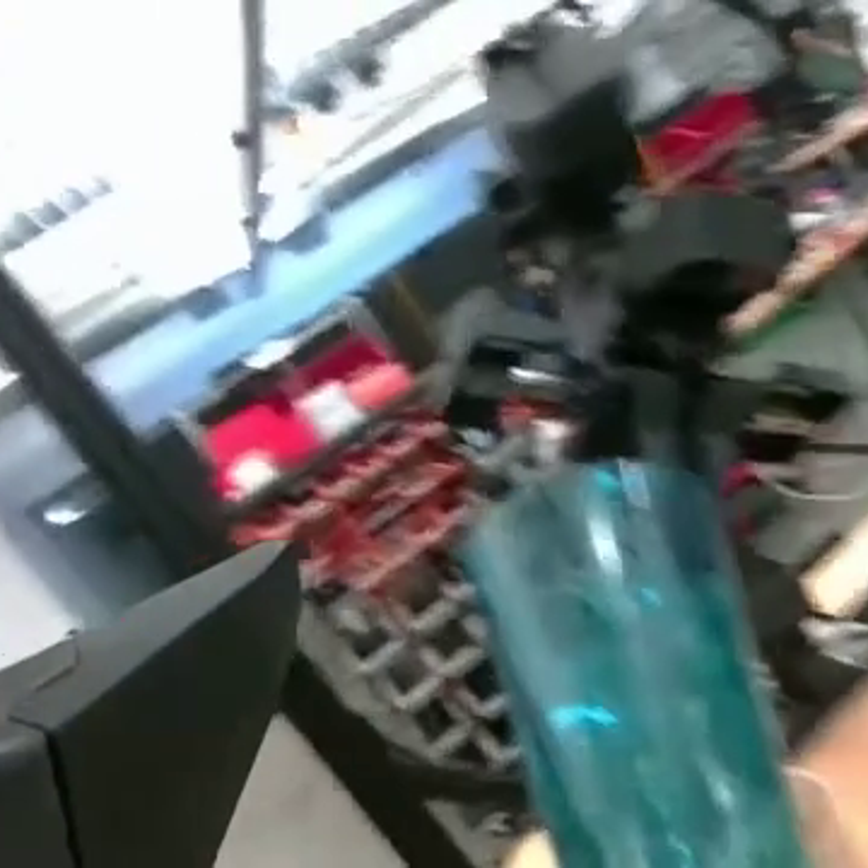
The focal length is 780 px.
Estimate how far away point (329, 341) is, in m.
4.36
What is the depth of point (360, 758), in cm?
58.2
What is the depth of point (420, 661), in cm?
217.6
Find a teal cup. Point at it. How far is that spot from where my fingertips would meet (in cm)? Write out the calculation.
Where the fingertips would meet: at (585, 572), depth ≈ 10.9 cm
Teal cup: at (640, 652), depth ≈ 22.3 cm
Ahead = object depth − fingertip depth = 22.3 − 10.9 = 11.4 cm
Right of the fingertips ≈ 2.7 cm
Down from the fingertips ≈ 4.3 cm
Straight-line distance = √(ahead² + right² + down²) = √(11.4² + 2.7² + 4.3²) = 12.5 cm
